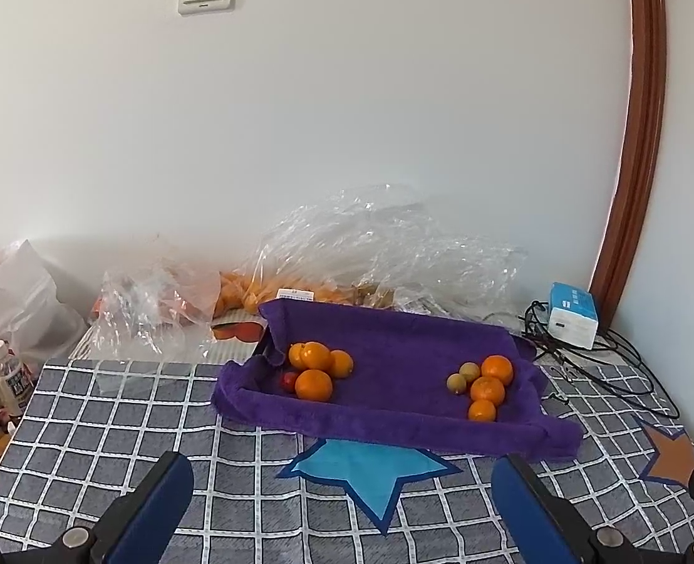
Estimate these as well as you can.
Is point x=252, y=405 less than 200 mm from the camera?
Nope.

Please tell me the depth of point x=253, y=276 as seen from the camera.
About 22.9 in.

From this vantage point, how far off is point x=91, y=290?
About 24.6 in.

